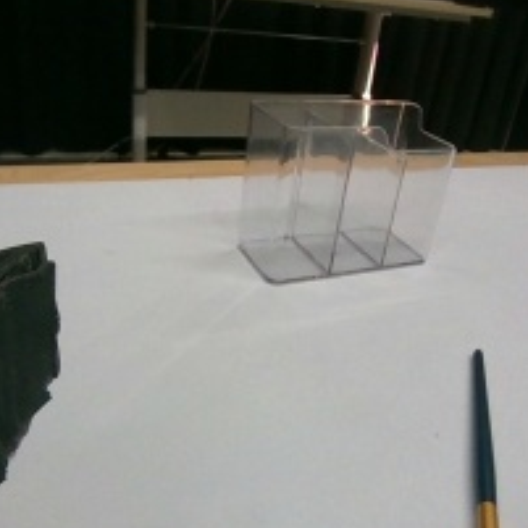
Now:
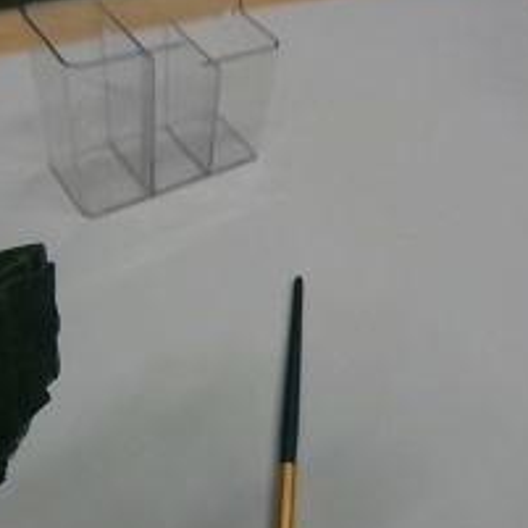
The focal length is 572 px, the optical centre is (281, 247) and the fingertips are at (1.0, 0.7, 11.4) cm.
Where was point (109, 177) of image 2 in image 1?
[291, 258]
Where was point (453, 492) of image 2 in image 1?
out of view
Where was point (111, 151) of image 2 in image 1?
[294, 242]
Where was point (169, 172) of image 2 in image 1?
[345, 261]
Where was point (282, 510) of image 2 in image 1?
out of view
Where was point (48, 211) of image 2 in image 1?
[235, 275]
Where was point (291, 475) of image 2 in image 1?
[493, 514]
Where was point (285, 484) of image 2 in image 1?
[486, 523]
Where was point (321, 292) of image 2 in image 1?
[501, 366]
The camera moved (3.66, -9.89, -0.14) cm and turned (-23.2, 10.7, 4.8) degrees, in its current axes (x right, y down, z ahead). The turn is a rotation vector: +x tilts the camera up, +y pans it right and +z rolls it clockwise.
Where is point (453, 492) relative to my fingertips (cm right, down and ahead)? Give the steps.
Same point in image 1: out of view, so can't triangulate
Depth ≈ 26.3 cm
Right of the camera = (x − centre x) × depth ÷ focal length = (453 − 281) × 26.3 ÷ 572 = 7.9 cm
Down from the camera = (y − centre y) × depth ÷ focal length = (492 − 247) × 26.3 ÷ 572 = 11.3 cm
Offset = (right, down, depth) − fingertips = (7.9, 11.3, 26.3) − (1.0, 0.7, 11.4) = (6.9, 10.6, 14.9) cm
If I closed now, would that point be between the fingertips? no
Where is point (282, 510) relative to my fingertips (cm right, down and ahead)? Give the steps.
Same point in image 1: out of view, so can't triangulate
Depth ≈ 24.2 cm
Right of the camera = (x − centre x) × depth ÷ focal length = (282 − 281) × 24.2 ÷ 572 = 0.0 cm
Down from the camera = (y − centre y) × depth ÷ focal length = (510 − 247) × 24.2 ÷ 572 = 11.1 cm
Offset = (right, down, depth) − fingertips = (0.0, 11.1, 24.2) − (1.0, 0.7, 11.4) = (-1.0, 10.4, 12.8) cm
If I closed now, would that point be between the fingertips? no
